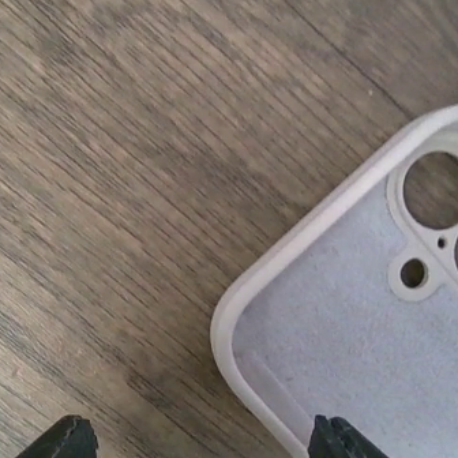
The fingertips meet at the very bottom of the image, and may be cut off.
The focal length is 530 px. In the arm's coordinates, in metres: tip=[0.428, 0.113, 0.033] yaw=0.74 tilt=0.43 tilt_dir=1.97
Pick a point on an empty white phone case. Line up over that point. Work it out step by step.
Empty white phone case: at (442, 352)
Spot straight below the gripper: (191, 417)
Offset right in the image ~ 0.053 m
Offset up in the image ~ 0.014 m
Image right, in the arm's axes = (cos(yaw), sin(yaw)) = (cos(0.74), sin(0.74)) = (0.738, 0.674)
Image up, in the arm's axes = (-sin(yaw), cos(yaw)) = (-0.674, 0.738)
Move = offset right * image right + offset up * image up = 0.053 * (0.738, 0.674) + 0.014 * (-0.674, 0.738) = (0.030, 0.046) m
Target = tip + move = (0.428, 0.113) + (0.030, 0.046) = (0.458, 0.159) m
Length of the move = sqrt(0.030**2 + 0.046**2) = 0.055 m
Lined up before moving (within 0.02 m)? 0.055 >= 0.02, so no
